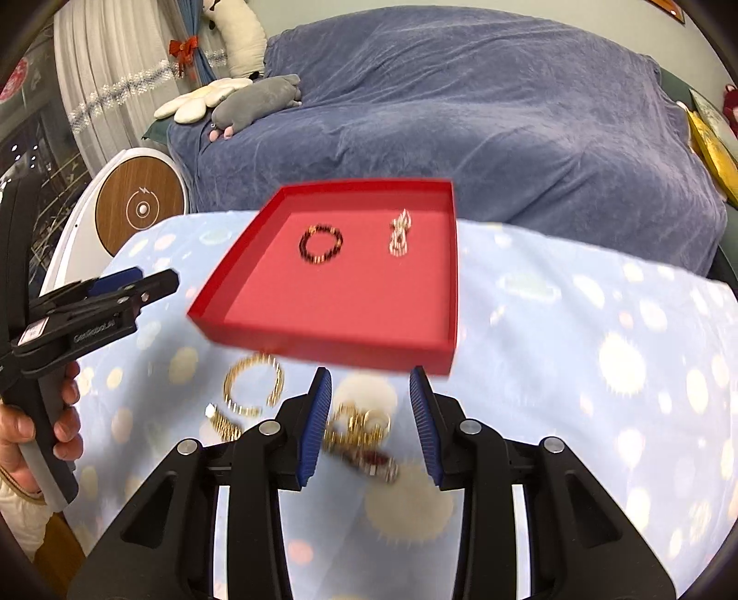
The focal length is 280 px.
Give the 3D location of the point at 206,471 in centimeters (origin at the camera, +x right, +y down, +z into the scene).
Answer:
(-4.7, 5.0, 6.1)

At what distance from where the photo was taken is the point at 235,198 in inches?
39.33

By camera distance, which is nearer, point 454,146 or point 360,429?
point 360,429

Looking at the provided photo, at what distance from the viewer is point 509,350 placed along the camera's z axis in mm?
216

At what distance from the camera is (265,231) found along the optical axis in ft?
1.160

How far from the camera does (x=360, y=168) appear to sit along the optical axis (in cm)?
77.9

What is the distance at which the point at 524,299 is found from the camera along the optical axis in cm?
24.5

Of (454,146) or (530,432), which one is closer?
(530,432)

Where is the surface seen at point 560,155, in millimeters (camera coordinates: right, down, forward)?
(505, -380, 555)

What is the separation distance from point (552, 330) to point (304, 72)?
5.004ft

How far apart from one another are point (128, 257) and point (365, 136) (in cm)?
68.4

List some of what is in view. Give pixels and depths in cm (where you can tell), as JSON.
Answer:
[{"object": "red tray", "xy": [323, 341], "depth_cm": 20.3}, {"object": "dark bead bracelet", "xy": [321, 243]}, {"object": "pearl necklace", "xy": [400, 236]}]

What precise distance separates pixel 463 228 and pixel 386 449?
270 millimetres

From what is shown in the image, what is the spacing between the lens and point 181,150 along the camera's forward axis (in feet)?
3.019

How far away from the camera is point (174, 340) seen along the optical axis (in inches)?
10.92

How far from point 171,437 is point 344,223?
1.084 feet

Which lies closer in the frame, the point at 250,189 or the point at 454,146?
the point at 454,146

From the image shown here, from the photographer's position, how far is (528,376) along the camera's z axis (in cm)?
19.7
